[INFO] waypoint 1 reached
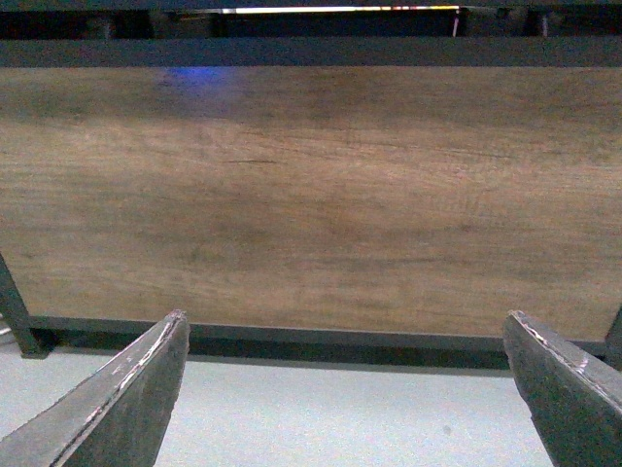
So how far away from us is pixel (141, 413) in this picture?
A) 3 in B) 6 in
A
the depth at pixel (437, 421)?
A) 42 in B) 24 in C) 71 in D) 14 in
B
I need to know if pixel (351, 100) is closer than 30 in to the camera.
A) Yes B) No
A
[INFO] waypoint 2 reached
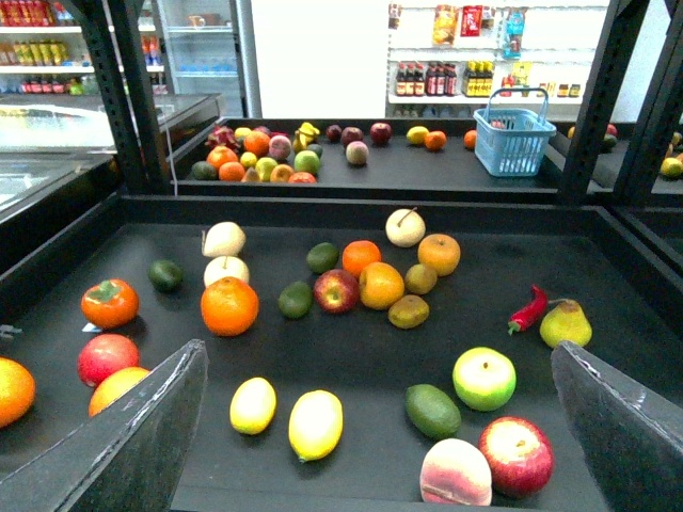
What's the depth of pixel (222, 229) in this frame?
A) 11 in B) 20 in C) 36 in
C
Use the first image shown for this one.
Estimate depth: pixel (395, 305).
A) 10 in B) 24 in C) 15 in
B
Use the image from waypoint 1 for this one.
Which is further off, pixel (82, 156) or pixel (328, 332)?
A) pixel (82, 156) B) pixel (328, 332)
B
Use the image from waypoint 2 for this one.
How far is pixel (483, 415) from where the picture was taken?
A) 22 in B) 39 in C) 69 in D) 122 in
A
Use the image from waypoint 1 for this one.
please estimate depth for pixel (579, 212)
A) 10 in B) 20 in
B
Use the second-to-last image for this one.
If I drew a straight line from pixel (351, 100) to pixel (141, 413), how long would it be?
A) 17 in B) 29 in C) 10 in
A
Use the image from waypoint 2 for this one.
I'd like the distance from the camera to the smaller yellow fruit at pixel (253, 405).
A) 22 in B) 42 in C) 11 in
A
